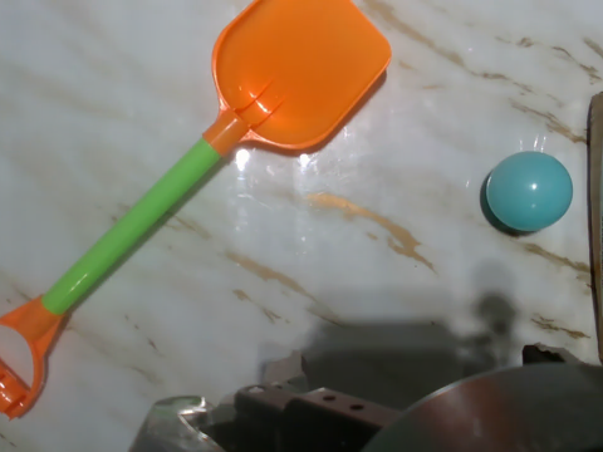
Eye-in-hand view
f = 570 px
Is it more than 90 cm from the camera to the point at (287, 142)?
no
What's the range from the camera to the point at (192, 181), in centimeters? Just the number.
40.6
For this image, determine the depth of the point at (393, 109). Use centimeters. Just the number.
42.5
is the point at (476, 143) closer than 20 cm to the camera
no
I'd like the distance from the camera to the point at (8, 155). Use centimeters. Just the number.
43.3
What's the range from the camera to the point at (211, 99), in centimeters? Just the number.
42.8
